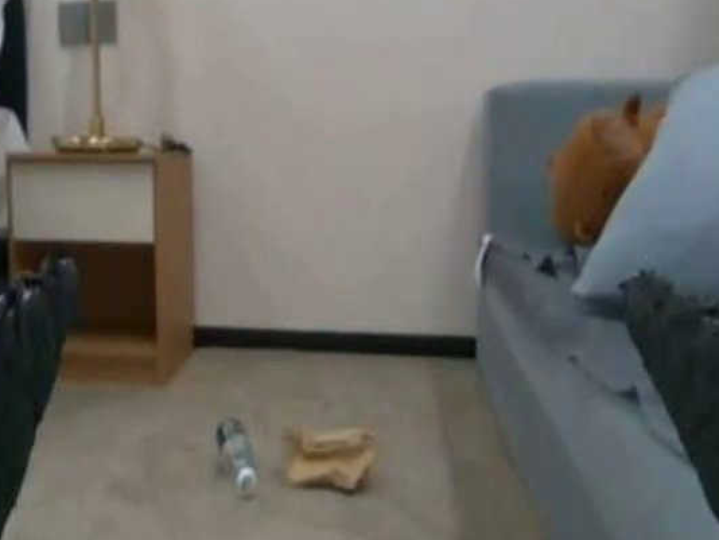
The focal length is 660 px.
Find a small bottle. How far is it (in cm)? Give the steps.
Pixel: (233, 454)
Edge pixels: (225, 420), (250, 494)
Span in the image = √((250 − 225)² + (494 − 420)²) = 78 px
Actual span ≈ 13.6 cm
Depth = focal length × actual span / span in the image = 660 × 13.6 / 78 = 115.1 cm
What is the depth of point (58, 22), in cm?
192.6
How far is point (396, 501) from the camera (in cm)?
114.4
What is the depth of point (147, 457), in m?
1.284
